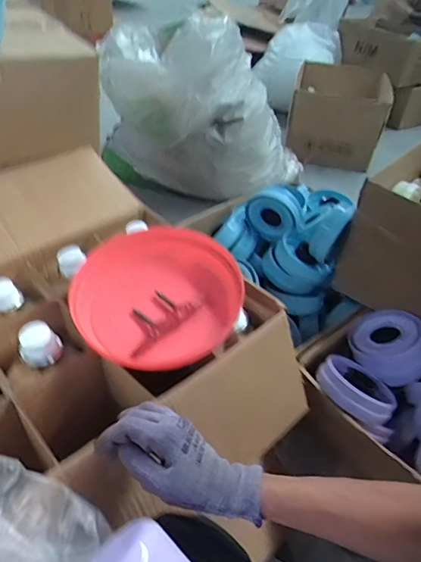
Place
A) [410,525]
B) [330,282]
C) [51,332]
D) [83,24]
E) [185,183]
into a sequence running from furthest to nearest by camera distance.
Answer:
[83,24]
[185,183]
[330,282]
[51,332]
[410,525]

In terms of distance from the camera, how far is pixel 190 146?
1587 mm

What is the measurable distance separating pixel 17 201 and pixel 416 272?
713 mm

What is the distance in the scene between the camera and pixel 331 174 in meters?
2.150

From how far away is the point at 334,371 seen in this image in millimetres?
716

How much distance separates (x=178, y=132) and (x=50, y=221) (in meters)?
0.917

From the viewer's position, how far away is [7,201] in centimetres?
74.0

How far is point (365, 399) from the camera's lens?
0.683 metres

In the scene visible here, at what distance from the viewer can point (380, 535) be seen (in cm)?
39.0

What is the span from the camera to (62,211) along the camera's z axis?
30.07 inches

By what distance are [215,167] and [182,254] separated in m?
1.068

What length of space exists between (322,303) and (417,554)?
641 mm

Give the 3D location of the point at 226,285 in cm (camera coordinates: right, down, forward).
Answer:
(2.2, 0.7, 62.4)

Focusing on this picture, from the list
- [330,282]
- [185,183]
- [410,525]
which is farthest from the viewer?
[185,183]

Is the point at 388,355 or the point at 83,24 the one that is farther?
the point at 83,24

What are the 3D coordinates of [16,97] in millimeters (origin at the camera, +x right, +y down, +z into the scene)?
(-324, -307, 727)

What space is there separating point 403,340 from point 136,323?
501 millimetres

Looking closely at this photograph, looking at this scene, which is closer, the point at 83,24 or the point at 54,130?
the point at 54,130

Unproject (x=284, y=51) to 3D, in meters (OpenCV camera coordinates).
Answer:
(0.399, -1.238, 2.352)

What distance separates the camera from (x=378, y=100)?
6.898 feet

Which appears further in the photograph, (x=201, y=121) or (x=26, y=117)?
(x=201, y=121)

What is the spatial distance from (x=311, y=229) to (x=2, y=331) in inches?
26.40

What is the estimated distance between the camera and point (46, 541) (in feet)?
1.171
